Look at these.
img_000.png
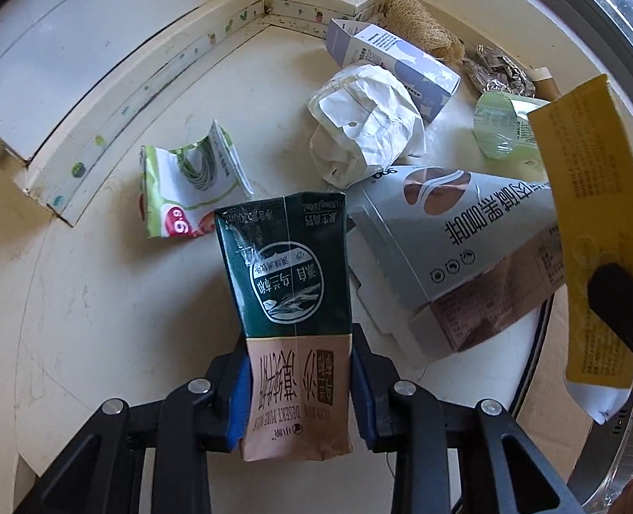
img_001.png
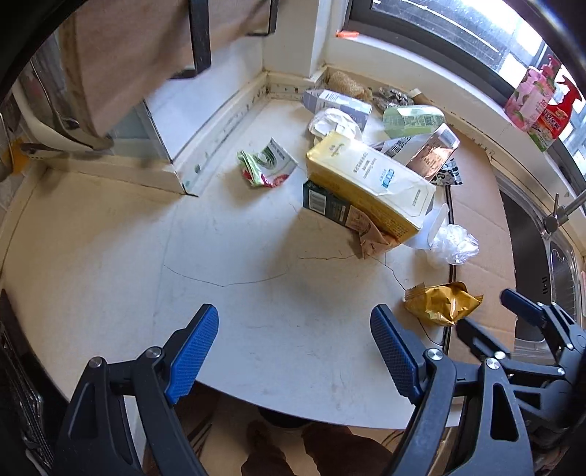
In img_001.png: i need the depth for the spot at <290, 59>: 28.6 centimetres.
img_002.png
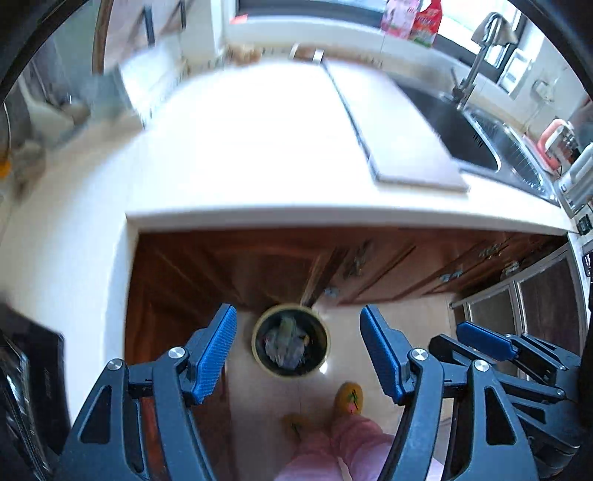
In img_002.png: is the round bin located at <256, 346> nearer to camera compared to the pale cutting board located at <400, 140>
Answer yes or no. No.
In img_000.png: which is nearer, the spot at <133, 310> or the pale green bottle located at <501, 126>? The spot at <133, 310>.
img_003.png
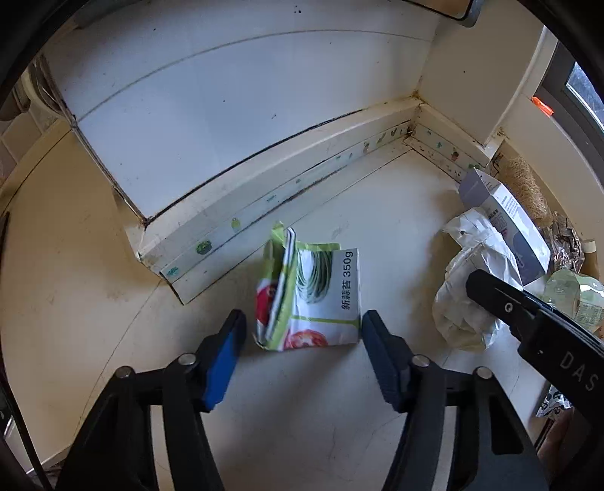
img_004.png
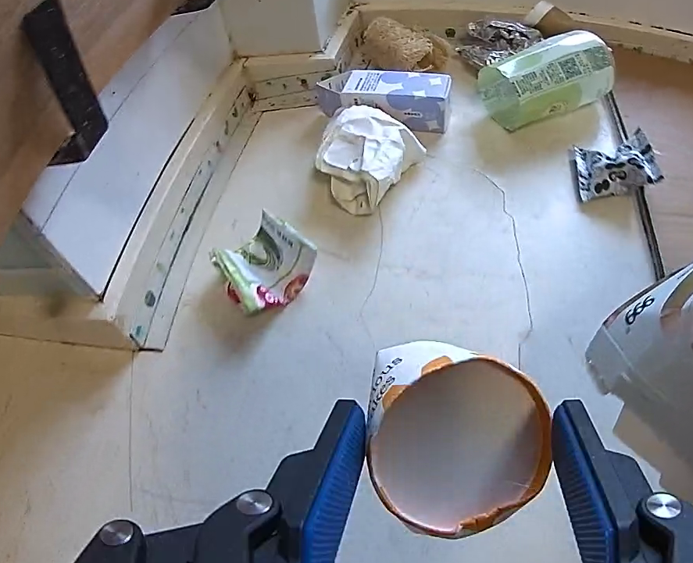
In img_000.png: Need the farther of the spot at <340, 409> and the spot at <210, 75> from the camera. The spot at <210, 75>.
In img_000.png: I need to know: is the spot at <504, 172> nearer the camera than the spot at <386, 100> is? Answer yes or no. No.
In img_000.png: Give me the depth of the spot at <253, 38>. 20.0 centimetres.
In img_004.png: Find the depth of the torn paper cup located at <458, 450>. 10.9 centimetres.
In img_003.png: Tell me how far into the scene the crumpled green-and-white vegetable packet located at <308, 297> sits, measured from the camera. 11.9 centimetres.
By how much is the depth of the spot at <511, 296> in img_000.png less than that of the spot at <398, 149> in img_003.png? 7.0 centimetres.
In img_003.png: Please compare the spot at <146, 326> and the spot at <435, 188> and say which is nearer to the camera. The spot at <146, 326>.
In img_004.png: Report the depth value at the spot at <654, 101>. 35.3 centimetres.
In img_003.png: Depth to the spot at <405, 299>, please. 13.3 centimetres.
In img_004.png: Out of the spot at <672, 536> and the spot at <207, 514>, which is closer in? The spot at <672, 536>.
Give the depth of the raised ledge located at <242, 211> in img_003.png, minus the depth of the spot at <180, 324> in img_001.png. -5.9 centimetres.
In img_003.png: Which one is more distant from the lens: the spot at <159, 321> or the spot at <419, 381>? The spot at <159, 321>.
